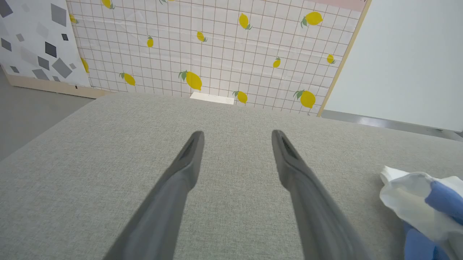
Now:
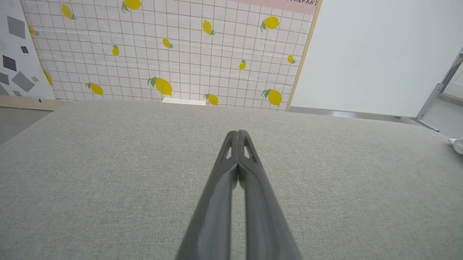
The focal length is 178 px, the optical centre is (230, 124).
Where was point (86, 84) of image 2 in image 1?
[120, 74]
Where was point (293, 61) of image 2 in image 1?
[333, 61]
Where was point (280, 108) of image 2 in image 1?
[312, 111]
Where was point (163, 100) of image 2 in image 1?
[193, 95]
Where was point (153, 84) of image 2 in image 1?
[184, 78]
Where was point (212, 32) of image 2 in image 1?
[248, 27]
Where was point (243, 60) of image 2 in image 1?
[278, 58]
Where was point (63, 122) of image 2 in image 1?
[102, 116]
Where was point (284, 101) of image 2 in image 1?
[317, 104]
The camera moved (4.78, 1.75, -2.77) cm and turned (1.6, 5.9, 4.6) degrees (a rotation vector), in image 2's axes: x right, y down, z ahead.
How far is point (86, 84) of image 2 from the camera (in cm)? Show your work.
In image 1: (120, 74)
Lens distortion: small
With the camera's turn undone = (120, 74) rotated by (-1.6, -5.9, -4.6) degrees = (90, 86)
Shift in x = 90 - 86 = 4 px, too small to triangulate
Estimated depth ≈ 90.1 cm
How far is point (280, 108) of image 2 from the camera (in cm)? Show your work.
In image 1: (312, 111)
Lens distortion: small
With the camera's turn undone = (312, 111) rotated by (-1.6, -5.9, -4.6) degrees = (290, 111)
Shift in x = 290 - 280 = 10 px
Pixels from centre = 290 - 230 = 60 px
Depth = (focal length * move right - pixels from centre * move ahead) / shift = (178 * 4.78 - 60 * (-2.77)) / 10 = (850.84 - (-166.2)) / 10 = 1017.04 / 10 = 101.7 cm
